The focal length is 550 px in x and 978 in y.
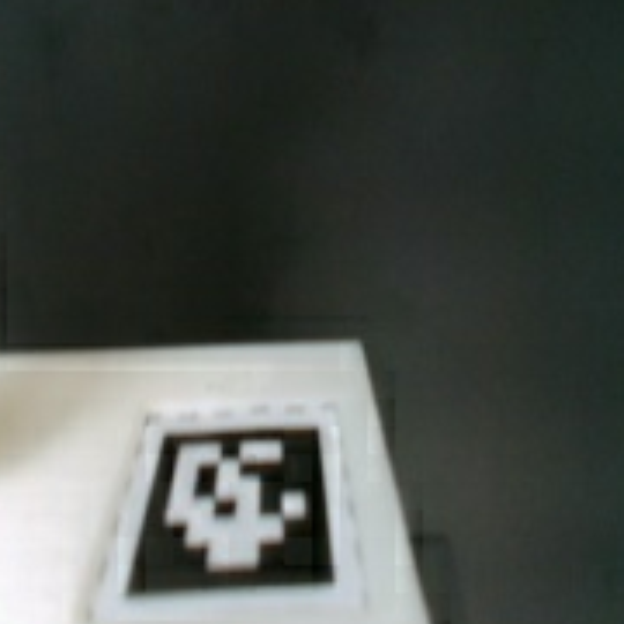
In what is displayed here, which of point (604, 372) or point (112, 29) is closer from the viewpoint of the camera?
point (112, 29)

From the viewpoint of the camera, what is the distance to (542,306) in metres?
0.14

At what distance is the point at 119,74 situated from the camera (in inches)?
4.63

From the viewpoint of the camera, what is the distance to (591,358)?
5.46 inches

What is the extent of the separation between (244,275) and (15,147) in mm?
53

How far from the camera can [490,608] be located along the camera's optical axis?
15.1cm

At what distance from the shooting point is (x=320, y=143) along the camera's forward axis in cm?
12.4

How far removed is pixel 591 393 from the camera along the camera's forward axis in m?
0.14

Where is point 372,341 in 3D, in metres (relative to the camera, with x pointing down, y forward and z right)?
(0.004, 0.134, 0.015)

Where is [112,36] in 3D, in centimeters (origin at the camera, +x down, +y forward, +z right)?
(-3.4, 11.6, -4.3)

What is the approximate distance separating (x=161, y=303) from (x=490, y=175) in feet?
0.26

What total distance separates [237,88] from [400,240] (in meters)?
0.04

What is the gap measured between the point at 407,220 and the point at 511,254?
2.6cm

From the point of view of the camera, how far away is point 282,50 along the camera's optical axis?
4.69 inches

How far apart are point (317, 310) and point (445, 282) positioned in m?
0.03

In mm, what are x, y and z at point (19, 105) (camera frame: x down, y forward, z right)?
(-25, 117, -64)

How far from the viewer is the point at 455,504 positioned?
0.473 ft

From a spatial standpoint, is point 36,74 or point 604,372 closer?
point 36,74

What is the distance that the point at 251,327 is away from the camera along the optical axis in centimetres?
13.1

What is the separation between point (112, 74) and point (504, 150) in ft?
0.29
